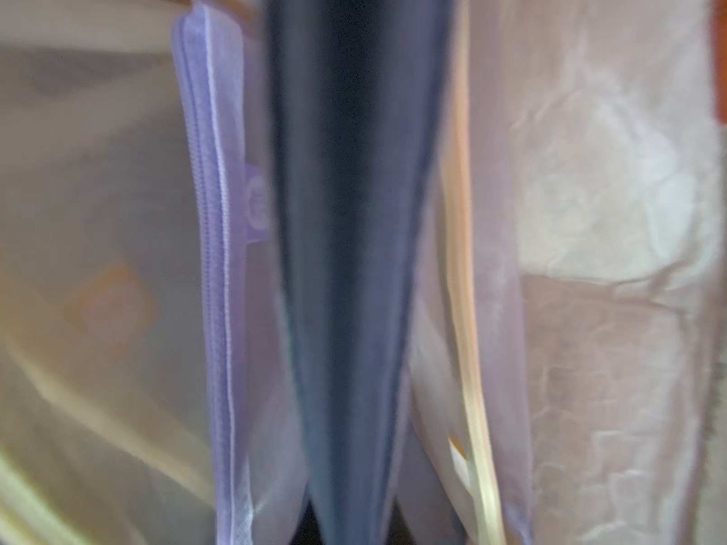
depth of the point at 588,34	0.098 m
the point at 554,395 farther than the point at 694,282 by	0.024 m
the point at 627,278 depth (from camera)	0.137 m
